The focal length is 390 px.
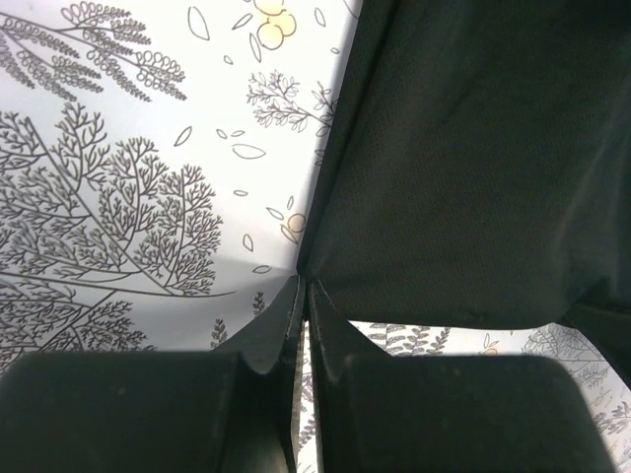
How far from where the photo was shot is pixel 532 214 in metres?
0.188

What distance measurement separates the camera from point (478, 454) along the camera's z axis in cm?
2.8

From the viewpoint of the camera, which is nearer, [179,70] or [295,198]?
[179,70]

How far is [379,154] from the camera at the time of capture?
0.144 meters

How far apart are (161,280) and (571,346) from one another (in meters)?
0.274

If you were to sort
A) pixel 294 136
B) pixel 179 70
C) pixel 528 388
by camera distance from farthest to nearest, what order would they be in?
pixel 294 136, pixel 179 70, pixel 528 388

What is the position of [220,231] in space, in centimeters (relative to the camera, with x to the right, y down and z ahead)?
(-3.0, -0.3, 13.2)

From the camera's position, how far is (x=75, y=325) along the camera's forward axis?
0.122m

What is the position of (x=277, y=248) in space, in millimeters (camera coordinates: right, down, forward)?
(-11, 3, 143)

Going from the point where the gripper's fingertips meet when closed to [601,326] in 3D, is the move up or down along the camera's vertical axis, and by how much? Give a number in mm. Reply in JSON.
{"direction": "down", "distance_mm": 32}

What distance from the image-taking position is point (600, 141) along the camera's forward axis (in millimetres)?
187

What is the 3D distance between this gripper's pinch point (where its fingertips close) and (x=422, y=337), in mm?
81

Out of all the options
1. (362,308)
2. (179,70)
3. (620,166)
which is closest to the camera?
(179,70)

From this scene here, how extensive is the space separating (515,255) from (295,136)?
5.20 inches

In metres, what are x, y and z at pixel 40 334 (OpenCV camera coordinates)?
(-0.083, 0.029, 0.119)

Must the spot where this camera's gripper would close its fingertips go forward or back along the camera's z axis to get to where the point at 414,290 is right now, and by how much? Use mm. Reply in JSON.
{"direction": "forward", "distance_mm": 26}

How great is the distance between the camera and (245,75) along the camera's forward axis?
0.389 ft

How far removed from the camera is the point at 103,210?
0.376 ft

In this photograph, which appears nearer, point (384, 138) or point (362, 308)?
point (384, 138)

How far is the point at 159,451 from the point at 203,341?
0.120 meters

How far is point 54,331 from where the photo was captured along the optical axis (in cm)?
12.0

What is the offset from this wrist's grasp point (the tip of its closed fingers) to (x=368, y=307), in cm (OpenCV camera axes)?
(2.8, 1.1, 1.8)

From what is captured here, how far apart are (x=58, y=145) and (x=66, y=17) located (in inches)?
1.27

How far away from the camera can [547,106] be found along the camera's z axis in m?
0.171

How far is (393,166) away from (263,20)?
69 mm

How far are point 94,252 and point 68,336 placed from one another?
0.097 ft

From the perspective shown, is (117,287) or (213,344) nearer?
(117,287)
